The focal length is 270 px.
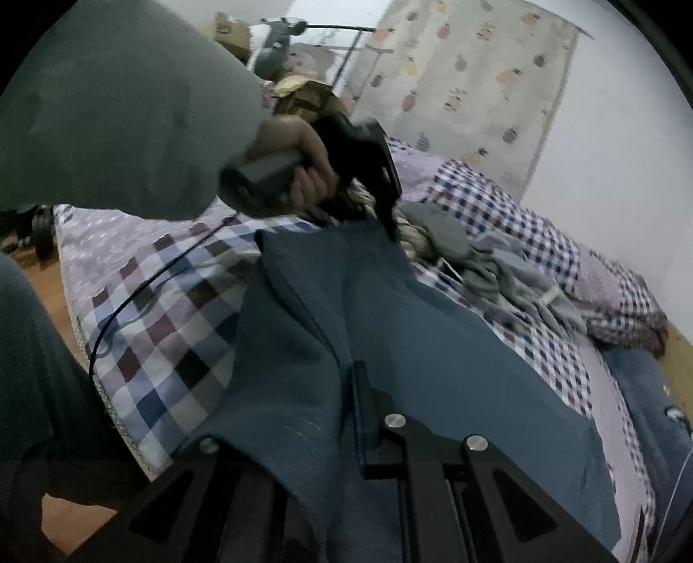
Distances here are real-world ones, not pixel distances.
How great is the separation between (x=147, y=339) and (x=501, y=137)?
1.568 meters

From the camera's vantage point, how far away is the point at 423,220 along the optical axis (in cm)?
51.4

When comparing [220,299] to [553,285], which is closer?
[220,299]

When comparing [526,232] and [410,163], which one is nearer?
[526,232]

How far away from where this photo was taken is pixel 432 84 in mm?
1071

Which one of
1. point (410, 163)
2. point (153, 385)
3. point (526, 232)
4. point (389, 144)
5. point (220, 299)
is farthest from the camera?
point (389, 144)

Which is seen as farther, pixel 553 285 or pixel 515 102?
pixel 515 102

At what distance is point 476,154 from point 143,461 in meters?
1.581

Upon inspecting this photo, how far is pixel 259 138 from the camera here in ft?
0.518

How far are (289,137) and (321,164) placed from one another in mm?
37

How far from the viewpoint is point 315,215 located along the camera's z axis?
0.407 meters

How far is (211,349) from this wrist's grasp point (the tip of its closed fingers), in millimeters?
116

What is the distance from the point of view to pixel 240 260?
248 millimetres

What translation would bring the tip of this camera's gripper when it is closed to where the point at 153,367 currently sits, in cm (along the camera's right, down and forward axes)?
(-15.2, 1.7, 4.0)

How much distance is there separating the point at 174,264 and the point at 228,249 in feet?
0.197

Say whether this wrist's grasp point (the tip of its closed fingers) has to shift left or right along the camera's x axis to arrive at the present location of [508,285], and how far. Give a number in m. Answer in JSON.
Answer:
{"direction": "right", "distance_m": 0.363}

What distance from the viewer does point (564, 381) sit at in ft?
1.199

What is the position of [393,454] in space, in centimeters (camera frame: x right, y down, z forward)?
(1.5, 4.6, 6.8)

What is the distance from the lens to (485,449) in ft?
0.203

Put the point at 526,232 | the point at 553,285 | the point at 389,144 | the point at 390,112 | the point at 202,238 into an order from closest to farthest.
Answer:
the point at 202,238
the point at 553,285
the point at 526,232
the point at 389,144
the point at 390,112

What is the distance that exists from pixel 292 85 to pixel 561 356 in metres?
1.665

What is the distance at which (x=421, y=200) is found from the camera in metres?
0.858

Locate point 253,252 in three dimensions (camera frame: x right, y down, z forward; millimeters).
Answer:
(-93, -50, 267)

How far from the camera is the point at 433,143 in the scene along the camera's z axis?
1.210 meters

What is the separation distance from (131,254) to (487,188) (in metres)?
1.091

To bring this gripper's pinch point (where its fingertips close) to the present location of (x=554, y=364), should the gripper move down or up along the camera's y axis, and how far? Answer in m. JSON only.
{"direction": "down", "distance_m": 0.092}

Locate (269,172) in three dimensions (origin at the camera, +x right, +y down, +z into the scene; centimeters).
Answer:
(-5.1, -9.0, 16.7)
